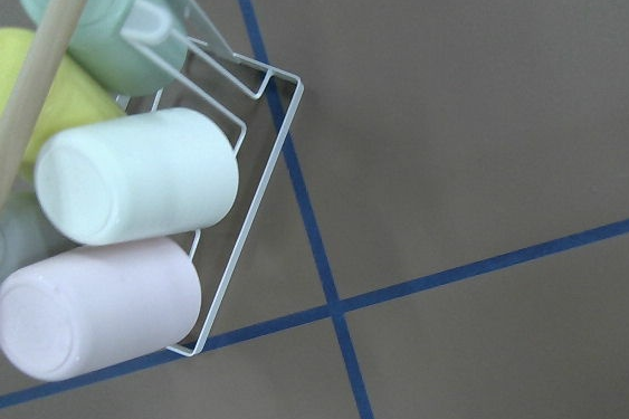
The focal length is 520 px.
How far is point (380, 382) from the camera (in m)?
0.39
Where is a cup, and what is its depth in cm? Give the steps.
Position in the image: (85, 310)
Endpoints: (80, 248), (114, 363)
Apparent span = √((114 - 80)² + (363 - 248)²) = 120 px
Actual span ≈ 6.1 cm
Depth = focal length · actual span / apparent span = 520 · 6.1 / 120 = 26.4 cm
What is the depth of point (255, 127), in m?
0.40
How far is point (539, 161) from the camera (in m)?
0.38
